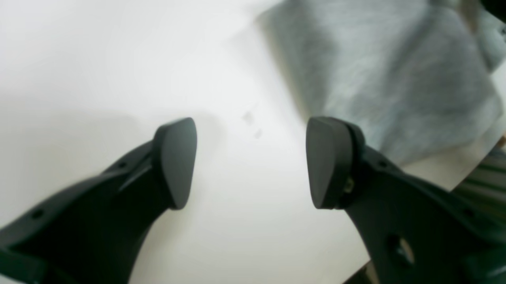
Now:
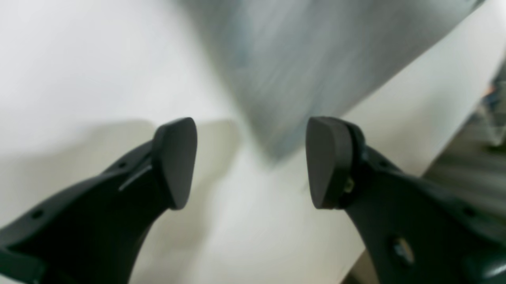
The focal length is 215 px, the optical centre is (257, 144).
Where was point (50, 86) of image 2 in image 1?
[199, 11]
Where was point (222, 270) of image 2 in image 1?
[290, 199]
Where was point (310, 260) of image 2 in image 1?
hidden
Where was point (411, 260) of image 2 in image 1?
on the gripper
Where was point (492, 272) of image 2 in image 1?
on the gripper
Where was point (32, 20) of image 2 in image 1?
out of view
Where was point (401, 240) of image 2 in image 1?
on the gripper
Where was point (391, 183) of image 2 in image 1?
on the gripper
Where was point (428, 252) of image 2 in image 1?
on the gripper
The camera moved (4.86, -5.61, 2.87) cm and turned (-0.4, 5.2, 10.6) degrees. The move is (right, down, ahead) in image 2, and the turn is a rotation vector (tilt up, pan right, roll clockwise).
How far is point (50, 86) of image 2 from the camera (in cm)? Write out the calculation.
Same point in image 1: (199, 11)
Lens distortion: small
Corrected for the turn = (199, 11) rotated by (0.4, -5.2, -10.6) degrees = (152, 20)
Shift in x = 152 - 50 = 102 px
Pixels from centre = 152 - 257 = -105 px
Depth = (focal length * move right - pixels from centre * move ahead) / shift = (215 * 4.86 - (-105) * 2.87) / 102 = (1044.9 - (-301.35)) / 102 = 1346.25 / 102 = 13.2 cm
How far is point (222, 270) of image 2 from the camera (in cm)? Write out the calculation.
Same point in image 1: (290, 199)
Lens distortion: small
Corrected for the turn = (290, 199) rotated by (0.4, -5.2, -10.6) degrees = (280, 192)
Shift in y = 192 - 270 = -78 px
Pixels from centre = 192 - 144 = 48 px
Depth = (focal length * move down - pixels from centre * move ahead) / shift = (215 * (-5.61) - 48 * 2.87) / (-78) = (-1206.15 - 137.76) / (-78) = -1343.91 / (-78) = 17.2 cm
